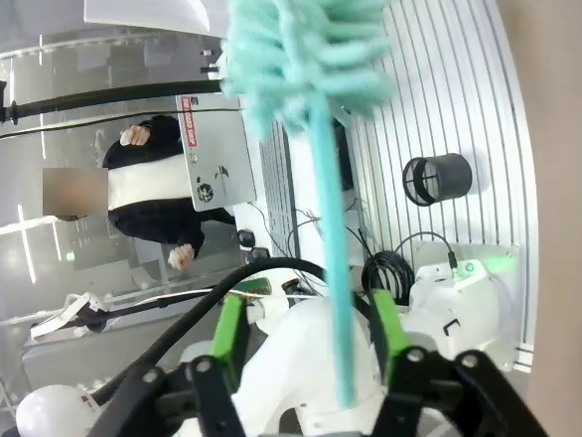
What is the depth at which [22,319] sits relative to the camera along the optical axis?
6.312ft

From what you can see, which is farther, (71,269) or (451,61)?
(71,269)

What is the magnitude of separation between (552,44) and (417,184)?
1.063 ft

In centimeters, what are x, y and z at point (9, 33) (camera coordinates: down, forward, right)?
(-136.9, 178.1, -207.8)

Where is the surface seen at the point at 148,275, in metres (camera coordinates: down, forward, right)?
(0.416, 2.442, -1.037)

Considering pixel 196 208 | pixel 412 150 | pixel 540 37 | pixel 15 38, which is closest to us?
pixel 540 37

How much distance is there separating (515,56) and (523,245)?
306 mm

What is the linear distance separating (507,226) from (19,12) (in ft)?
10.37

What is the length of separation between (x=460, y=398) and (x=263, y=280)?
1093 mm

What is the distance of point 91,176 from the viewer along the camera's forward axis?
141.8 cm

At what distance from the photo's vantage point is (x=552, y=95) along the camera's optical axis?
0.972 ft

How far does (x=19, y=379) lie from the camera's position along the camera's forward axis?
194.3 cm

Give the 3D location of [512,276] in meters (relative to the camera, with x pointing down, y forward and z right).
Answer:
(0.095, 0.504, 0.365)

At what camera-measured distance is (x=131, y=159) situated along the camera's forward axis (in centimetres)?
144.1

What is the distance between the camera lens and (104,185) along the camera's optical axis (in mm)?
1430

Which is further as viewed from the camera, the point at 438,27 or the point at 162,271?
the point at 162,271

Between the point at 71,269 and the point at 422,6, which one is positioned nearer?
the point at 422,6

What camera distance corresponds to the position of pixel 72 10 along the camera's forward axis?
2.06 meters

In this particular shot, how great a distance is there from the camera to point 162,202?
4.854 ft

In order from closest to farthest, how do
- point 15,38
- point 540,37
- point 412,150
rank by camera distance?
point 540,37 < point 412,150 < point 15,38

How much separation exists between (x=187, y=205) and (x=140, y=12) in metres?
1.03

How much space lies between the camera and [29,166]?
1938 millimetres

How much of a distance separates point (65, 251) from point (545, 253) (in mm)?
2525
